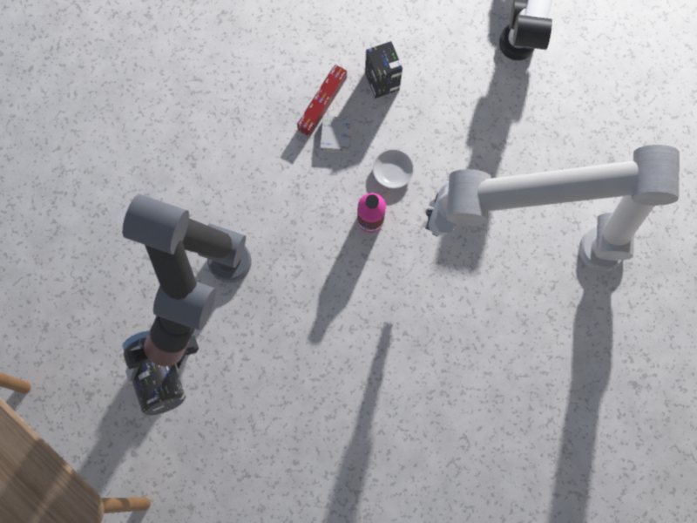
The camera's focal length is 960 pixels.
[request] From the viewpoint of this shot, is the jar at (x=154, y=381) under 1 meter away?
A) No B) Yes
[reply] A
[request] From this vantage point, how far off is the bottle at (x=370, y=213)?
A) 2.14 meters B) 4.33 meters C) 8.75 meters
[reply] A
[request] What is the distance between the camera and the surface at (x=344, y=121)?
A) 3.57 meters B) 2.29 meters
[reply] B
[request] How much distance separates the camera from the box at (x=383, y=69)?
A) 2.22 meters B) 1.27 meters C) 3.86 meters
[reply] A
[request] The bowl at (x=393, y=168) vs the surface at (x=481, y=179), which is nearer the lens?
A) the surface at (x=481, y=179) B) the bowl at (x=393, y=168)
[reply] A
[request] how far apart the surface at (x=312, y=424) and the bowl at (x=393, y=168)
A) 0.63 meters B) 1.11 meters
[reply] A
